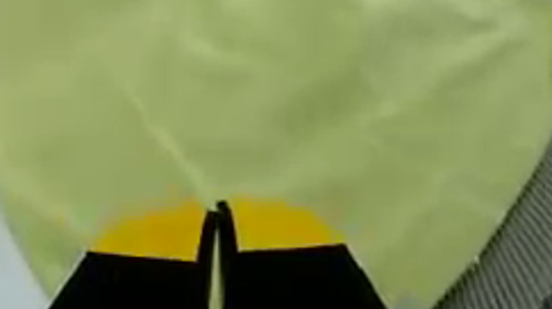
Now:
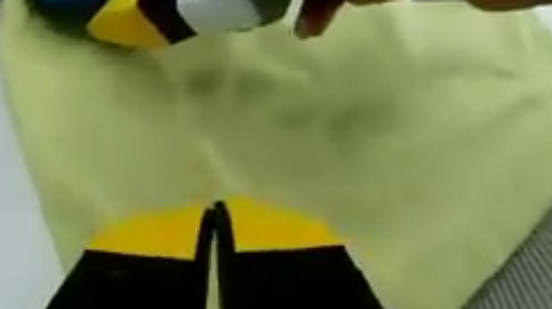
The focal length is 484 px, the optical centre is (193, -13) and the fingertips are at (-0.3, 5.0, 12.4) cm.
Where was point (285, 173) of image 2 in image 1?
[254, 160]
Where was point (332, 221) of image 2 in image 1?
[311, 201]
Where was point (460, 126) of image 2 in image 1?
[433, 82]
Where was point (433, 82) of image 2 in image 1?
[397, 41]
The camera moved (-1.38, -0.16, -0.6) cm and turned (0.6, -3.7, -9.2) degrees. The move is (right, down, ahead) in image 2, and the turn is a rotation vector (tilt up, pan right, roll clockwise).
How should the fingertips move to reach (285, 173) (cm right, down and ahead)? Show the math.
Match in image 1: (254, 160)
Lens distortion: too large to triangulate
Depth ≈ 20.0 cm
Right of the camera ≈ 4.0 cm
Down from the camera ≈ 8.2 cm
From the fingertips = (right, down, depth) - fingertips = (4.0, 8.2, 20.0) - (-0.3, 5.0, 12.4) = (4.3, 3.2, 7.6) cm
Between the fingers? no
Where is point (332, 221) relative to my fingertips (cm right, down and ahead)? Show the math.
Match in image 1: (311, 201)
Lens distortion: too large to triangulate
Depth ≈ 18.4 cm
Right of the camera ≈ 6.0 cm
Down from the camera ≈ 10.0 cm
From the fingertips = (right, down, depth) - fingertips = (6.0, 10.0, 18.4) - (-0.3, 5.0, 12.4) = (6.3, 5.0, 6.0) cm
Between the fingers? no
